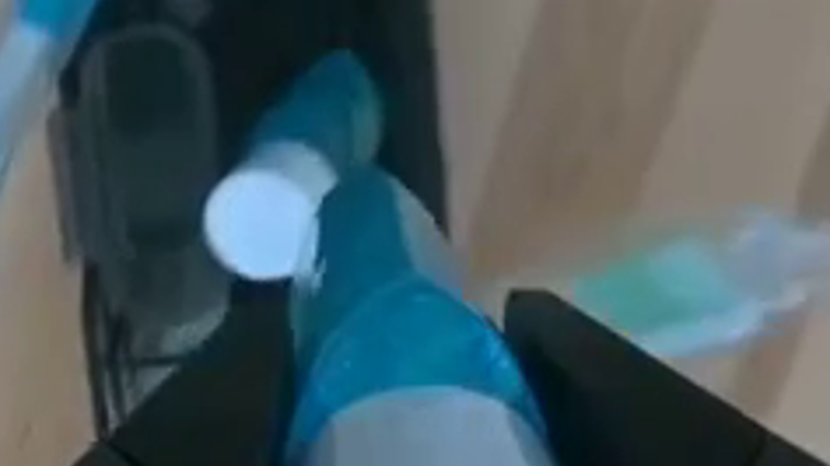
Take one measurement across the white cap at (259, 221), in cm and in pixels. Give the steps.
Physical span: about 2.8 cm
Edge pixels: (240, 276), (289, 141)
Apparent span = sqrt((289 - 240)^2 + (276 - 141)^2) = 144 px
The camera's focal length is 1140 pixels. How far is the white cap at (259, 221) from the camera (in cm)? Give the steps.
Depth = focal length * physical span / apparent span = 1140 * 2.8 / 144 = 22.2 cm
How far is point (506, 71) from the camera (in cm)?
31.6
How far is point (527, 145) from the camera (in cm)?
32.0
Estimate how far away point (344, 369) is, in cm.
8.7
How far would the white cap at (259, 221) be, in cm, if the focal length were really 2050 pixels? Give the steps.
Depth = focal length * physical span / apparent span = 2050 * 2.8 / 144 = 39.9 cm
